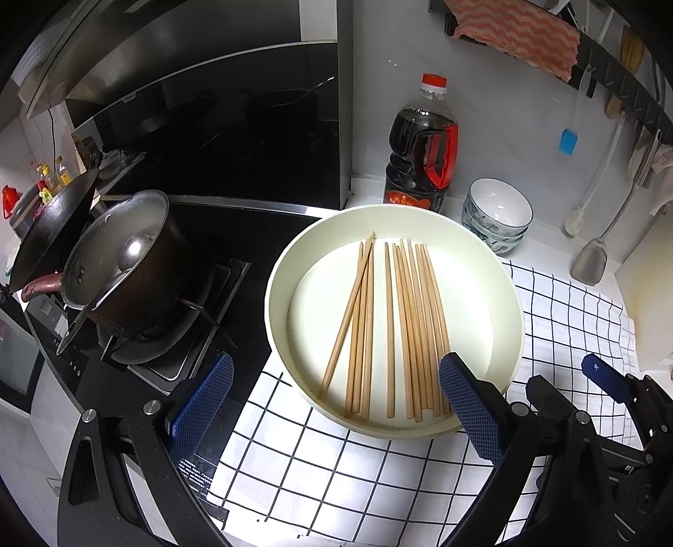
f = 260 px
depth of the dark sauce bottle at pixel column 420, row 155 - 11.8 in.
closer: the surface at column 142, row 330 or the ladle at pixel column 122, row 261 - The surface at column 142, row 330.
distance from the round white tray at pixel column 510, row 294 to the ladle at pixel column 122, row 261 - 21.3 in.
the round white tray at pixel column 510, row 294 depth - 10.3 in.
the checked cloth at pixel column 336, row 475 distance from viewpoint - 8.5 in.
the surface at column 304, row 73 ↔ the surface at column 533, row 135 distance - 14.5 in.
